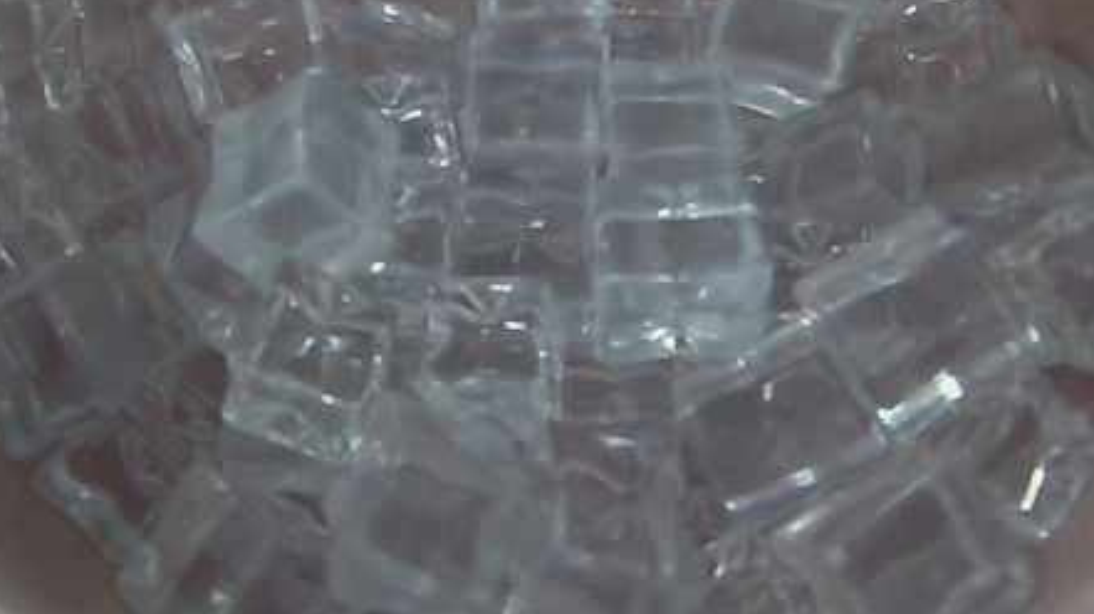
**Before I do anything, I need to know how wide the ice at pixel <305, 154> is. Give it in cm. Leave out the unit.**
2.6

